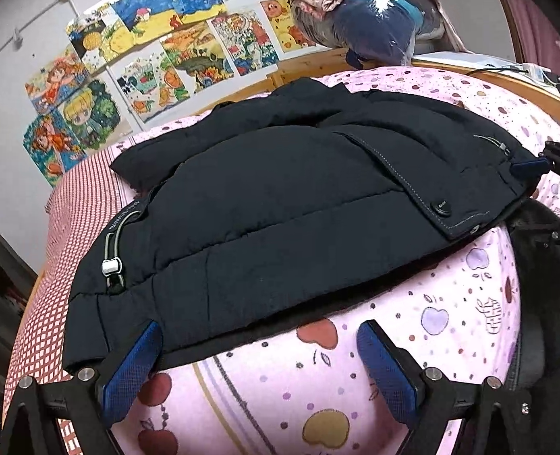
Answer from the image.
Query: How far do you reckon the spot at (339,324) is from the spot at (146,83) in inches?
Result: 48.5 inches
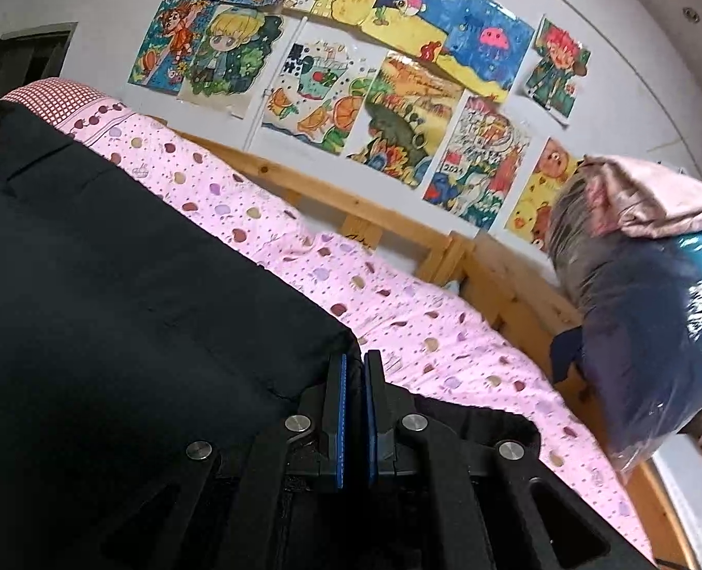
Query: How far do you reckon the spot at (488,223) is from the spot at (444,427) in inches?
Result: 40.3 inches
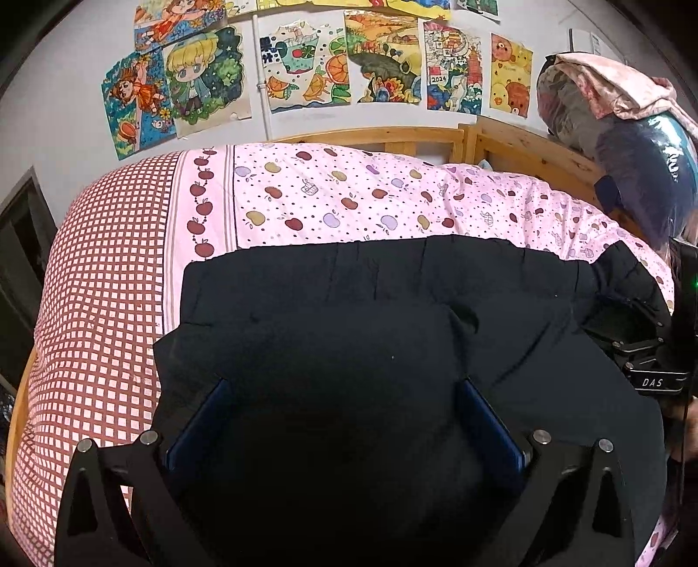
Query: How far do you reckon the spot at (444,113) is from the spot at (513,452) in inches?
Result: 41.6 inches
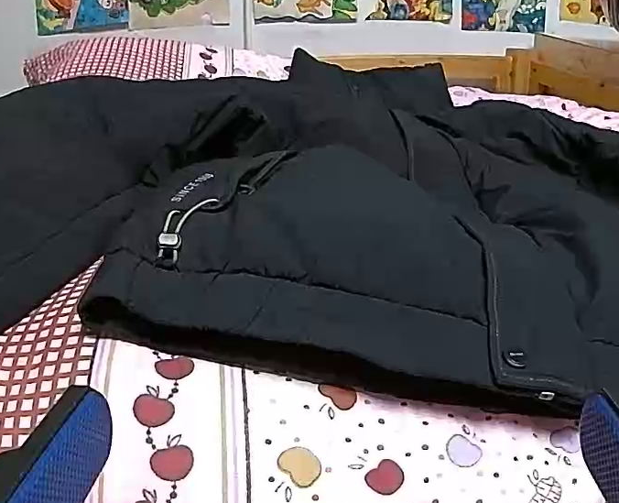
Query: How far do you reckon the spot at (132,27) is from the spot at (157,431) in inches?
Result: 49.6 inches
